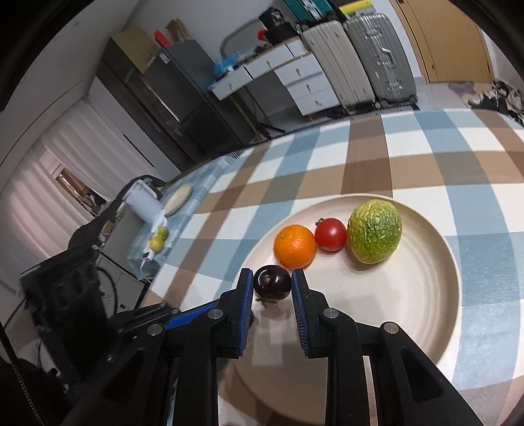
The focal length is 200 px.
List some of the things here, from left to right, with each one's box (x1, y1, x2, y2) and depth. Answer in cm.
- white plastic pitcher: [122, 180, 165, 229], 90.1 cm
- black refrigerator: [143, 40, 257, 158], 137.0 cm
- yellow-green fruit: [149, 236, 164, 253], 63.2 cm
- yellow-green fruit: [157, 226, 169, 240], 67.3 cm
- beige round plate: [164, 182, 193, 217], 84.5 cm
- white drawer desk: [211, 36, 340, 116], 115.3 cm
- beige round plate: [234, 194, 460, 424], 11.9 cm
- orange fruit: [274, 224, 317, 269], 17.7 cm
- red cherry tomato: [315, 218, 347, 252], 17.3 cm
- green wrinkled fruit: [347, 199, 402, 264], 13.3 cm

